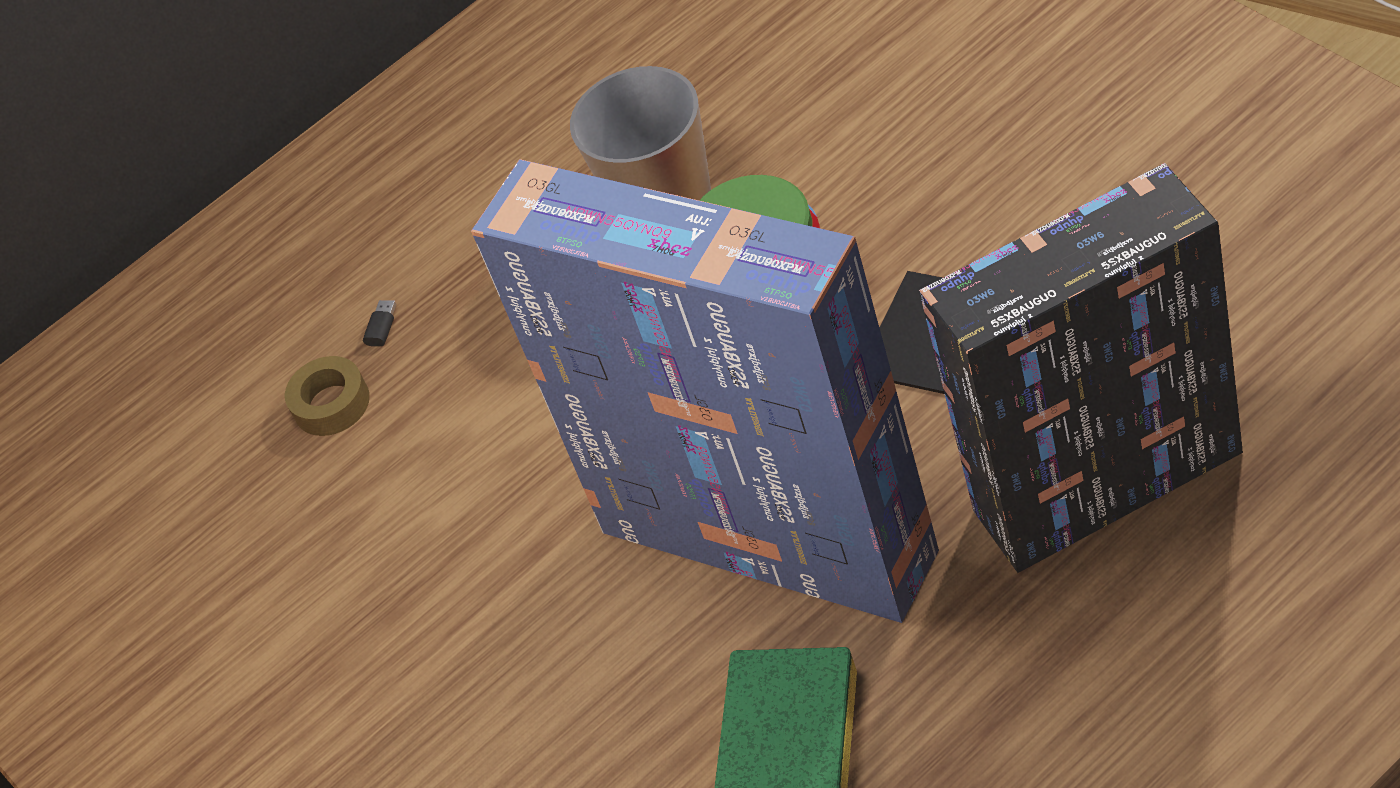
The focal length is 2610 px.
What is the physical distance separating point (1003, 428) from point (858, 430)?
0.292ft

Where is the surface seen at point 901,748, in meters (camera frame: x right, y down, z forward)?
(0.117, 0.206, 1.522)

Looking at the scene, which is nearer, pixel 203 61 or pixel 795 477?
pixel 795 477

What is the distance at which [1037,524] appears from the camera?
1.552 metres

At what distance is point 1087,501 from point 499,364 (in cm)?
43.6

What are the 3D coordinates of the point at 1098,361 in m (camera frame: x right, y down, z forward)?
(0.224, -0.018, 1.471)

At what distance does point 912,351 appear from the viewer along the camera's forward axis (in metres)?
1.700

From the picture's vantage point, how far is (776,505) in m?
1.531

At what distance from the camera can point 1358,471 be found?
1.569m

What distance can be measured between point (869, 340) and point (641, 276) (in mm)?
132

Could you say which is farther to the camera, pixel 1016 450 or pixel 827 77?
pixel 827 77

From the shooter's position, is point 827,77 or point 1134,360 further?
point 827,77

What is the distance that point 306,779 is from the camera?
1602 millimetres

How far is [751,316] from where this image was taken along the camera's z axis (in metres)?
1.380

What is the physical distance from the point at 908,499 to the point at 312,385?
1.540ft

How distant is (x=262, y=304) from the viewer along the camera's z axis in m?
1.864

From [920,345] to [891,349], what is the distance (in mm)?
19

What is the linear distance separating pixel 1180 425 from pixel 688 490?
29.5cm

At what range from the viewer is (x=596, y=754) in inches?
61.66

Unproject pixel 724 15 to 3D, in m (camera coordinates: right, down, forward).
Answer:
(0.018, -0.281, 1.943)

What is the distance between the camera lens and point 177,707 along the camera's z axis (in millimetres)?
1658
